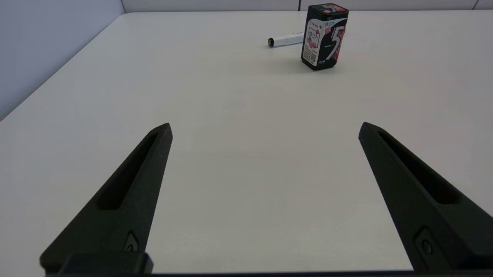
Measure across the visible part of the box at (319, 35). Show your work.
Physical span ~ 5.2 cm
Edge pixels: (304, 33), (342, 39)
Span in pixels = sqrt((342 - 304)**2 + (39 - 33)**2) = 38 px
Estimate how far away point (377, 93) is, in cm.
31.5
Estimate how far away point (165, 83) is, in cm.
33.6
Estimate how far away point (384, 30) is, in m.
0.481
